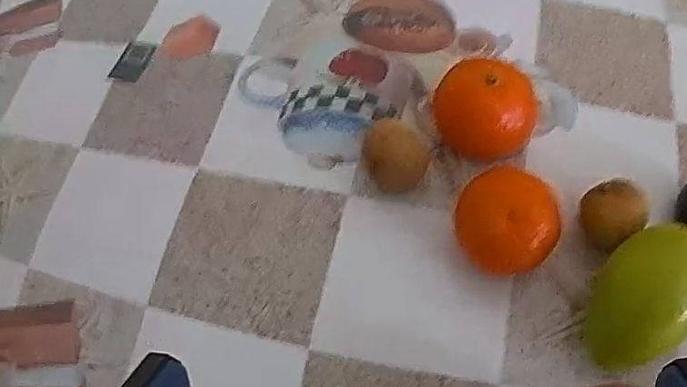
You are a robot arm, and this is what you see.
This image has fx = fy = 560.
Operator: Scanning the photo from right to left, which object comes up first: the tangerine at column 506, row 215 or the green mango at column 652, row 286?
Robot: the green mango
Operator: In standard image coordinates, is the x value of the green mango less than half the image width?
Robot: no
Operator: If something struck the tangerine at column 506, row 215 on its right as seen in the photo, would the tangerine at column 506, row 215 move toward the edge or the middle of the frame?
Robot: the middle
